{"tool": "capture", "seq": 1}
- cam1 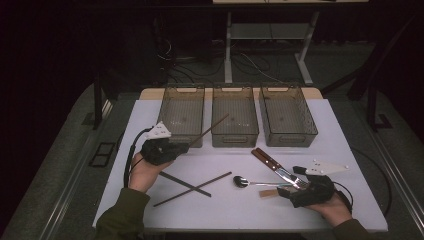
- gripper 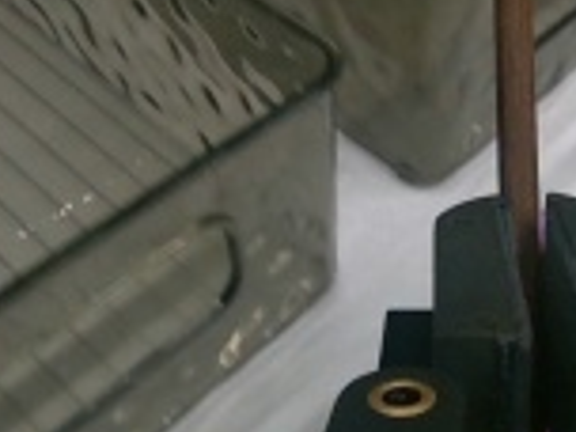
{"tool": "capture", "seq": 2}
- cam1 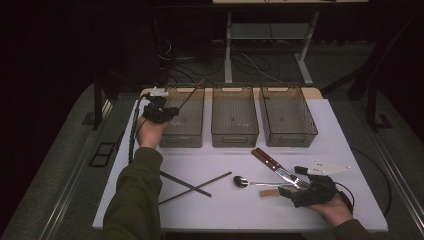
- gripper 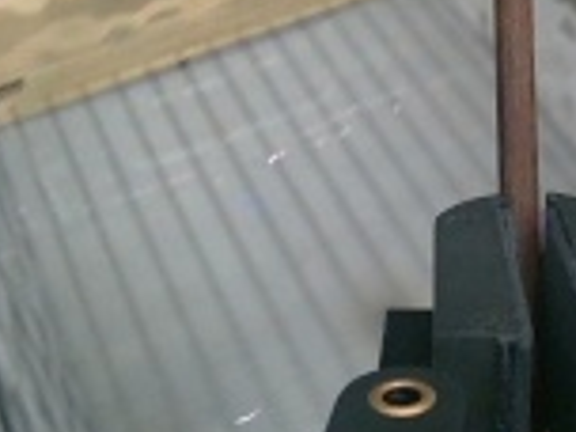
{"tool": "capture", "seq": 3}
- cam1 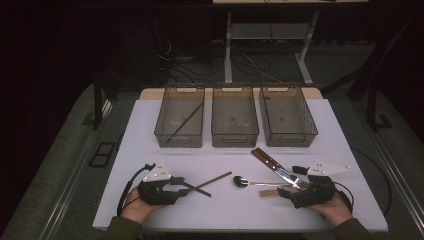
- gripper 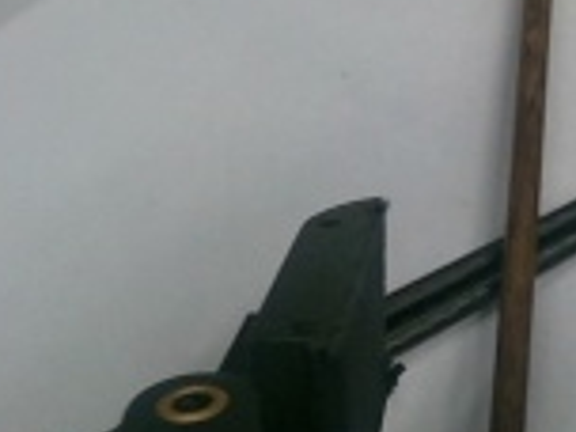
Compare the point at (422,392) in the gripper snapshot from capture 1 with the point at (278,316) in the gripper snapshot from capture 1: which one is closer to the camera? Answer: Closer: the point at (422,392) in the gripper snapshot from capture 1
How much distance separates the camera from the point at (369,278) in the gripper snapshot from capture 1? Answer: The camera is 22.5cm from the point at (369,278) in the gripper snapshot from capture 1.
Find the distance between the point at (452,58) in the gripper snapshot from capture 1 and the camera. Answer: Close to 20.2cm.
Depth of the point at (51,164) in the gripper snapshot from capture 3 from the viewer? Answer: It's about 16.9cm away.
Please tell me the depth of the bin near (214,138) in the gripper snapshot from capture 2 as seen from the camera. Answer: Around 25.0cm.
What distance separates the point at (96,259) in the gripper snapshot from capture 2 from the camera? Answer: Its depth is about 23.2cm.
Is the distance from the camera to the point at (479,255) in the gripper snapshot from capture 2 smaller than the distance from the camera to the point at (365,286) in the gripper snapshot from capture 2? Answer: Yes.
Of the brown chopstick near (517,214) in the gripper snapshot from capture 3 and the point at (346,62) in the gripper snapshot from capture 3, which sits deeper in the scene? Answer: It would be the point at (346,62) in the gripper snapshot from capture 3.
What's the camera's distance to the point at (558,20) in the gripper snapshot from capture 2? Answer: I'd estimate 21.7cm.
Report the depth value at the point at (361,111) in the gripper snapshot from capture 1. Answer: 24.0cm, roughly.
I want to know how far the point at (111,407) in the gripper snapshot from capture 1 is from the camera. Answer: Approximately 17.8cm.
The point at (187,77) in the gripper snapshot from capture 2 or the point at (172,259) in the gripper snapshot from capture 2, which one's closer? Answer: The point at (172,259) in the gripper snapshot from capture 2 is nearer the lens.
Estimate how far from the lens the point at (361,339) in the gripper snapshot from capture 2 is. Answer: It's roughly 20.9cm from the lens.
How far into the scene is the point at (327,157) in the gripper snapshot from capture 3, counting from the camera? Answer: Roughly 16.6cm from the viewpoint.
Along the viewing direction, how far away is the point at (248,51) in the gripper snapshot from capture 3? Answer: About 18.2cm.
